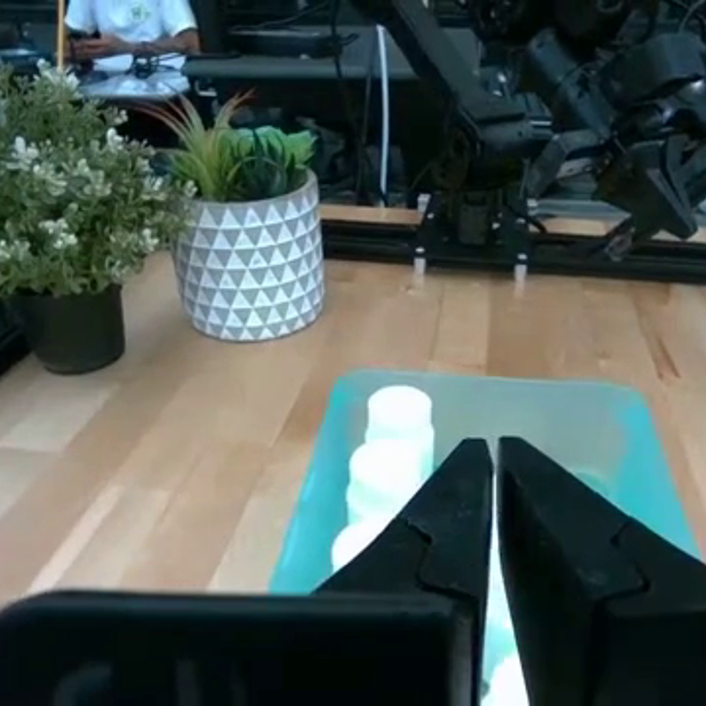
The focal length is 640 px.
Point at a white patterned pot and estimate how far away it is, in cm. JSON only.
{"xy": [248, 261], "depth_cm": 52.0}
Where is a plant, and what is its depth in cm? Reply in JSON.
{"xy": [26, 204], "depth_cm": 39.9}
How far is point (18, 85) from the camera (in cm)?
41.2
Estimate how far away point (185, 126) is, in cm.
48.5
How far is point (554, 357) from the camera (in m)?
0.551
